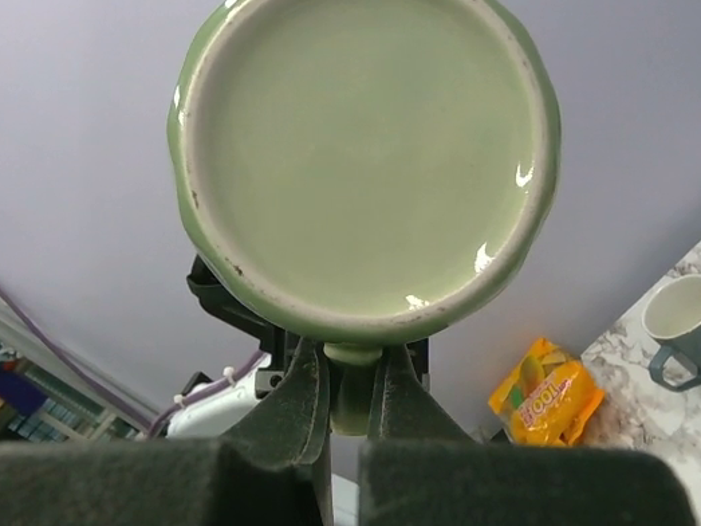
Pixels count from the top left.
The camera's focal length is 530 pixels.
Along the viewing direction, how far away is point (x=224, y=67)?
10 centimetres
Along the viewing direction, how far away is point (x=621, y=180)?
73 centimetres
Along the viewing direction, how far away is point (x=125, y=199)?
72 centimetres
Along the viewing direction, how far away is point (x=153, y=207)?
72 centimetres
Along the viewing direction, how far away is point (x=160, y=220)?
73 centimetres
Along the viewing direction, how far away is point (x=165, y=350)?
78 centimetres
